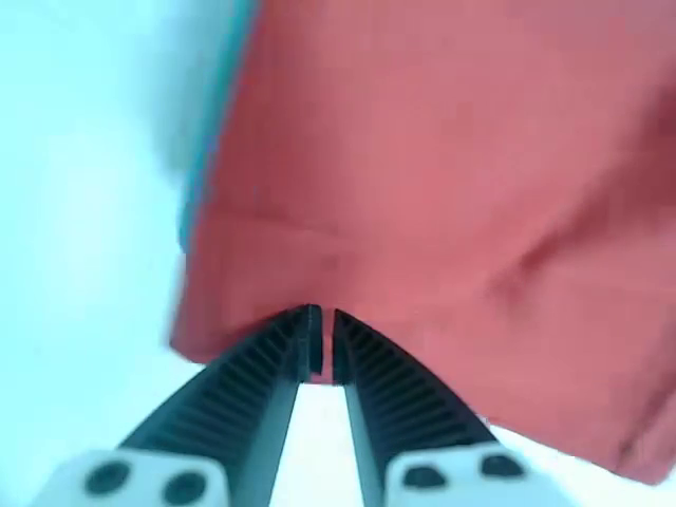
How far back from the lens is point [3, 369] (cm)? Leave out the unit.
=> 21.8
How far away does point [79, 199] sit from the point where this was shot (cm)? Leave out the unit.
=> 19.6
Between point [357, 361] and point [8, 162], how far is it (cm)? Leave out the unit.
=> 17.1
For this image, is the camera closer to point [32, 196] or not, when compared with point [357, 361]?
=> No.
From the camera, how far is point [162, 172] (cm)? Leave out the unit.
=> 19.5
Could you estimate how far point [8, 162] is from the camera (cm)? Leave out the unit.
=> 19.0
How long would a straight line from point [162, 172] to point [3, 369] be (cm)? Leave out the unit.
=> 12.1
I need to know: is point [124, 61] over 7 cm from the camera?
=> Yes.
